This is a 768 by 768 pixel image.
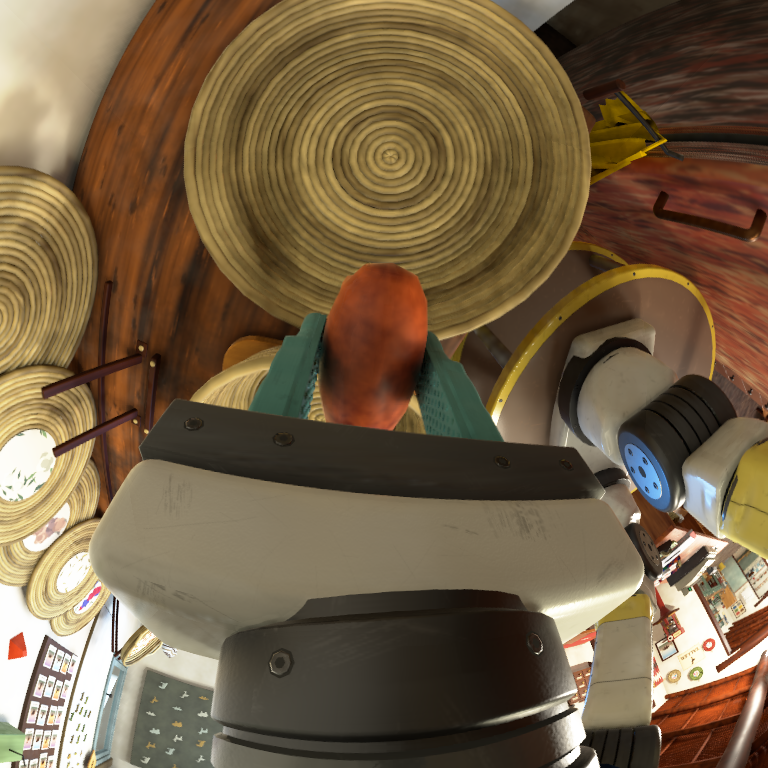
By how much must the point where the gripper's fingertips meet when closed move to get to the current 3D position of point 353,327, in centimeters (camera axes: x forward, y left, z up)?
(-5.4, 0.4, -0.1)

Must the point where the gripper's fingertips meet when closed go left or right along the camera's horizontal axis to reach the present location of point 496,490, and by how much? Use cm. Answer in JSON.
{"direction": "right", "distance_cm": 3.2}

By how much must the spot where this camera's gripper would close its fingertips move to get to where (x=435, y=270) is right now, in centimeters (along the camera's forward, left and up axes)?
(14.6, -6.2, 9.4)

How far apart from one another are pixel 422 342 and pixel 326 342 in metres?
0.042

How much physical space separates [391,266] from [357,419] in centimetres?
6.8

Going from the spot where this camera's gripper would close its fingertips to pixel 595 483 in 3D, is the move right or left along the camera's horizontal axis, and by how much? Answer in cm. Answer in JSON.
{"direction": "right", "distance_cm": 6.4}

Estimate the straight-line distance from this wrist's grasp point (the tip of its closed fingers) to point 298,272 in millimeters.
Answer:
163

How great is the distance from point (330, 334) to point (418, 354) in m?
0.039

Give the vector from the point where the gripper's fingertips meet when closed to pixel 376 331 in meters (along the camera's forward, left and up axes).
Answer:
(-0.055, -0.005, -0.003)

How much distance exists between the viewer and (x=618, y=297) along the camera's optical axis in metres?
0.388

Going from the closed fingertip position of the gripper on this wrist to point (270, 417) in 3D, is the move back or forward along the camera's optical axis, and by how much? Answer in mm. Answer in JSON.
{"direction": "back", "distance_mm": 111}

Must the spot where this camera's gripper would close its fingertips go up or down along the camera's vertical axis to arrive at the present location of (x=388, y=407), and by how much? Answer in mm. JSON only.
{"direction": "down", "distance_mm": 34}

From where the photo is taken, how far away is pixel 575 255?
0.572 metres

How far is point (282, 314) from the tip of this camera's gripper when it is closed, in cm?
12.2

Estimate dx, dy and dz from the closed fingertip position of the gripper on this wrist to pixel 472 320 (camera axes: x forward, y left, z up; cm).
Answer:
(10.2, -8.7, 3.3)

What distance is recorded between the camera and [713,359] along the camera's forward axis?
0.456 m

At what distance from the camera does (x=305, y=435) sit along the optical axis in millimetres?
70

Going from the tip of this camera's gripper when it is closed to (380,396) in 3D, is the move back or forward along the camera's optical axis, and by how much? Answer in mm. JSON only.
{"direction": "back", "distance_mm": 43}

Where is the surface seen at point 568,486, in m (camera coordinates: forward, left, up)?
(0.071, -0.045, -0.025)

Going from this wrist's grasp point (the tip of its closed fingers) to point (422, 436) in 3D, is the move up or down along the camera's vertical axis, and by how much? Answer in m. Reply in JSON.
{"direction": "down", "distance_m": 0.036}
